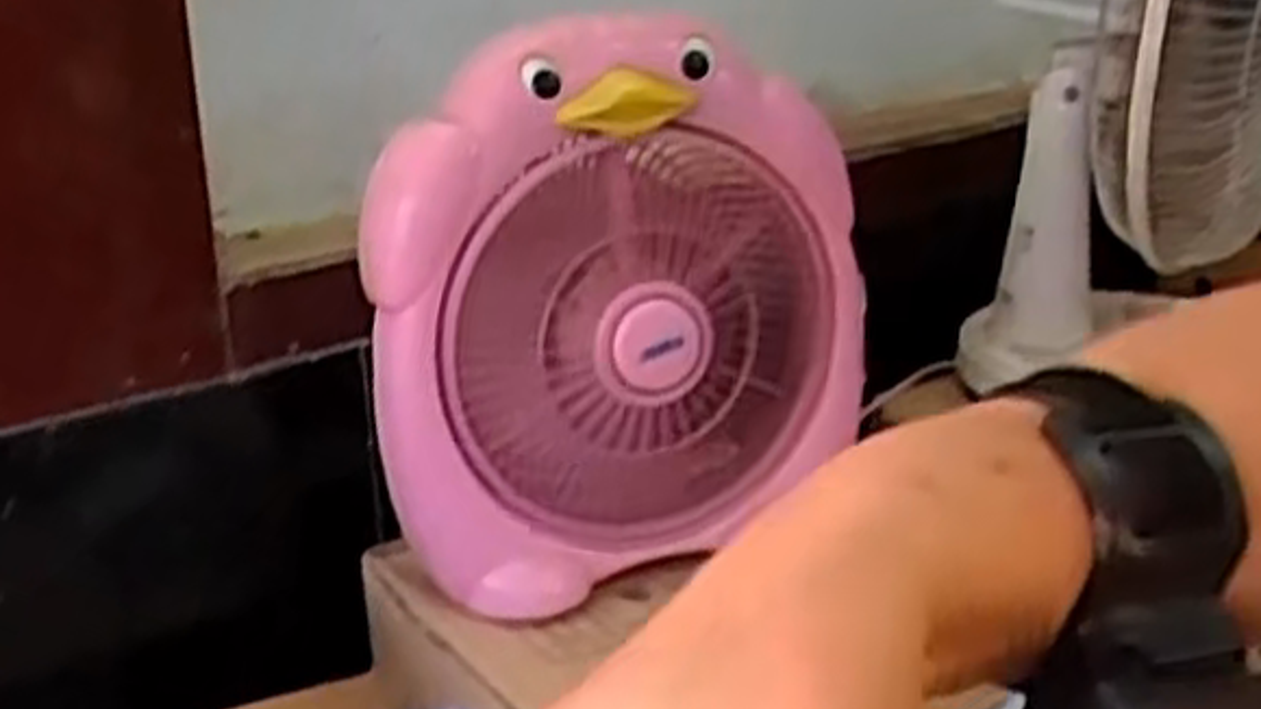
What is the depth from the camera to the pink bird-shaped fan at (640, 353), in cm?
95.8
